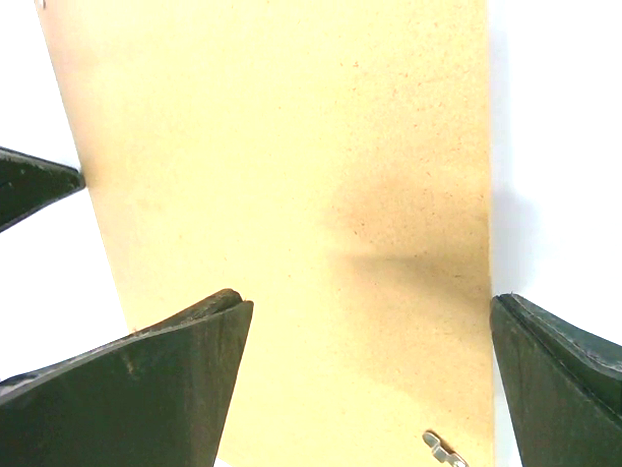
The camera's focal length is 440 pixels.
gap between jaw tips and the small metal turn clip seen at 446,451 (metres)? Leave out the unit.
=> 0.099
